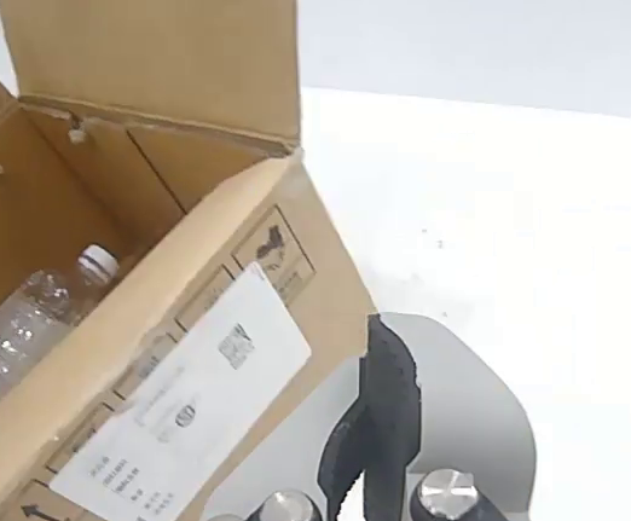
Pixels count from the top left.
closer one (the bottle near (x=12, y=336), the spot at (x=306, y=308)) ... spot at (x=306, y=308)
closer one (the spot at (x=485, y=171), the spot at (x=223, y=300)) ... spot at (x=223, y=300)
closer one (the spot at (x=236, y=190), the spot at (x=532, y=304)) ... spot at (x=236, y=190)
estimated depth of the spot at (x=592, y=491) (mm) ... 271
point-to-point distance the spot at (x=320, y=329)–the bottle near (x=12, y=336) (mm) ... 267
